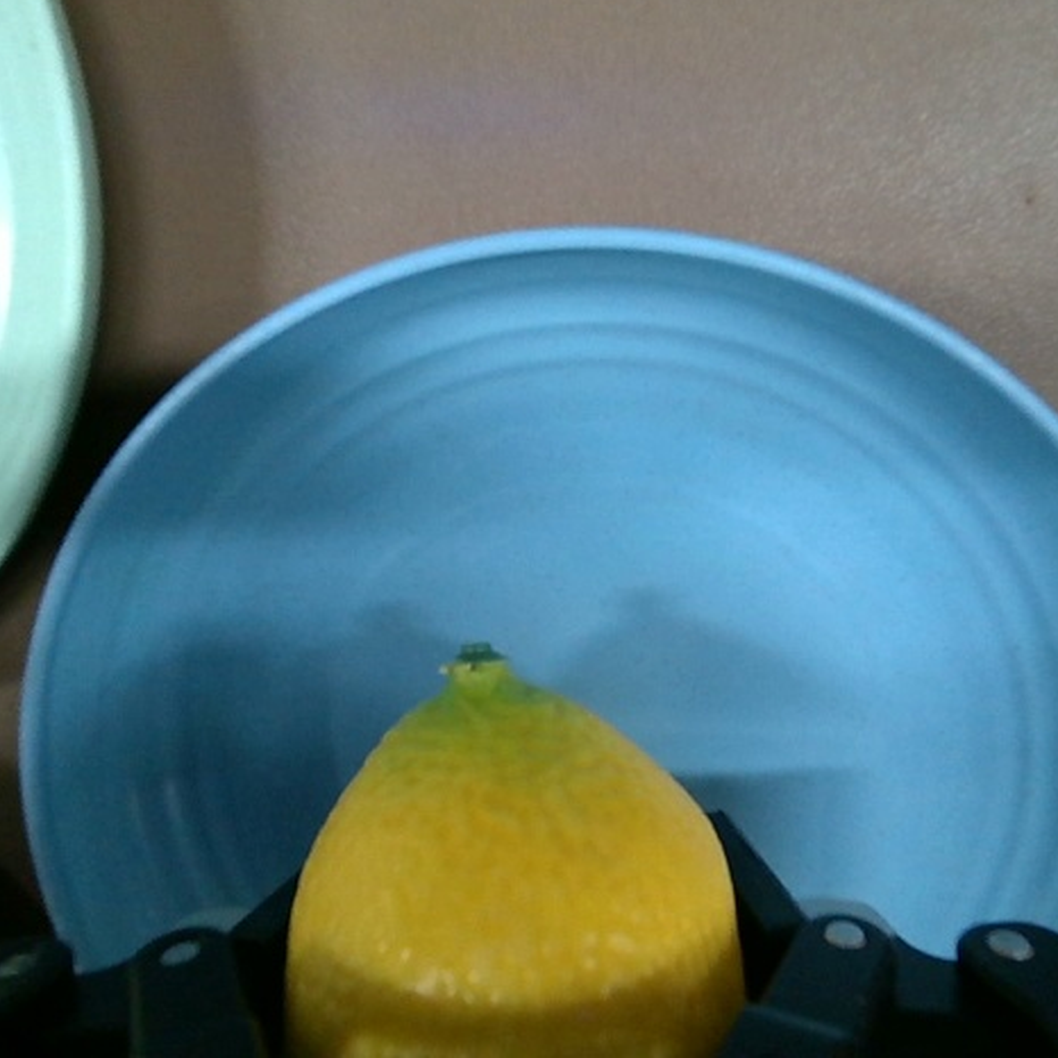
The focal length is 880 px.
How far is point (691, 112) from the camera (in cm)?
14.4
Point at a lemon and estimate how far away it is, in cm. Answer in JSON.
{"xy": [516, 893], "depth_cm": 9.5}
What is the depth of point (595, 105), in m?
0.145
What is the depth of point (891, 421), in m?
0.136
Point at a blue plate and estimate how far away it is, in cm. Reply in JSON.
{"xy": [743, 507], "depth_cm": 14.9}
